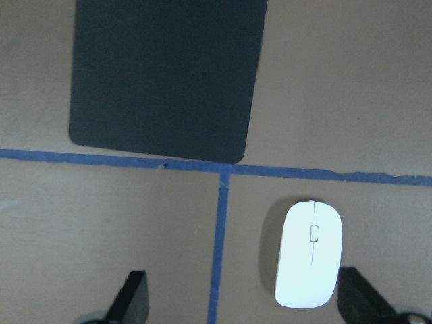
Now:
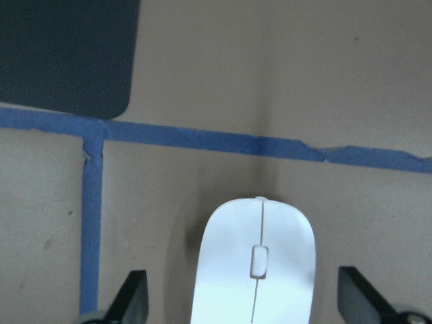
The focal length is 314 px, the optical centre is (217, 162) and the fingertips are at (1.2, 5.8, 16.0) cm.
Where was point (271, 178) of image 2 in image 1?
[316, 190]
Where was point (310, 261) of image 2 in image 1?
[340, 232]
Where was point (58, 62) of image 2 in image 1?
[209, 136]
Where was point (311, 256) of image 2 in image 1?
[340, 230]
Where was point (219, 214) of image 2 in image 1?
[292, 210]
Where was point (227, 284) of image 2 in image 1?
[298, 244]
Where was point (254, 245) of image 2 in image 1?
[311, 225]
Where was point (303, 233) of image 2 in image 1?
[335, 218]
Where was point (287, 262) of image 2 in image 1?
[328, 233]
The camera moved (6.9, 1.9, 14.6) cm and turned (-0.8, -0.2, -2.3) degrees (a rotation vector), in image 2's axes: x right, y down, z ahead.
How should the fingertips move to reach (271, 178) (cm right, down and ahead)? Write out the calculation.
Same point in image 1: (316, 190)
Lens distortion: small
With the camera's turn undone = (316, 190) rotated by (0.8, 0.2, 2.3) degrees = (316, 190)
Shift in x = 316 - 271 = 45 px
Pixels from centre = 316 - 217 = 99 px
Depth = (focal length × move right - pixels from centre × move ahead) / shift = (314 × 6.9 - 99 × 14.6) / 45 = (2166.6 - 1445.4) / 45 = 721.2 / 45 = 16.0 cm
Right of the camera = (x - centre x) × depth / focal length = (271 - 217) × 16.0 / 314 = 2.8 cm
Down from the camera = (y - centre y) × depth / focal length = (178 - 162) × 16.0 / 314 = 0.8 cm
Offset = (right, down, depth) - fingertips = (2.8, 0.8, 16.0) - (1.2, 5.8, 16.0) = (1.6, -5.0, 0.0) cm
Between the fingers? no
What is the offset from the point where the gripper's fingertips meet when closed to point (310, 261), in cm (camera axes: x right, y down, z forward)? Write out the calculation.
Same point in image 1: (340, 232)
Lens distortion: small
With the camera's turn undone = (340, 232) rotated by (0.8, 0.2, 2.3) degrees = (338, 232)
Shift in y = 232 - 261 = -29 px
Pixels from centre = 232 - 162 = 70 px
Depth = (focal length × move down - pixels from centre × move ahead) / shift = (314 × 1.9 - 70 × 14.6) / (-29) = (596.6 - 1022) / (-29) = -425.4 / (-29) = 14.7 cm
Right of the camera = (x - centre x) × depth / focal length = (310 - 217) × 14.7 / 314 = 4.4 cm
Down from the camera = (y - centre y) × depth / focal length = (261 - 162) × 14.7 / 314 = 4.6 cm
Offset = (right, down, depth) - fingertips = (4.4, 4.6, 14.7) - (1.2, 5.8, 16.0) = (3.2, -1.2, -1.3) cm
Between the fingers? maybe
